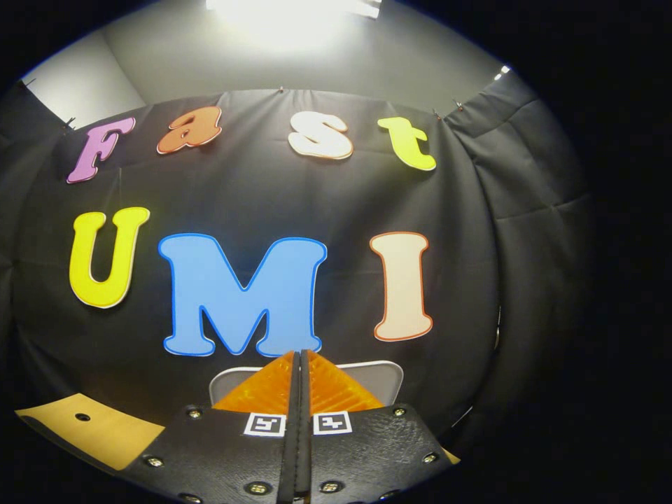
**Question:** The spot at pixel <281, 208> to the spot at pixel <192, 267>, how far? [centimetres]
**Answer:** 23.8

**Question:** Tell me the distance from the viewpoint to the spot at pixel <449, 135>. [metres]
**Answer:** 0.696

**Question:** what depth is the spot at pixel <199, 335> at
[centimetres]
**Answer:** 35.6

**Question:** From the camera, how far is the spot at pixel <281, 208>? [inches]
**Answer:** 18.4

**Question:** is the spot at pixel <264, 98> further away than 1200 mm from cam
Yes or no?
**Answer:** no

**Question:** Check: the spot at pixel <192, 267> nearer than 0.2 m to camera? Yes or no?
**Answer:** no

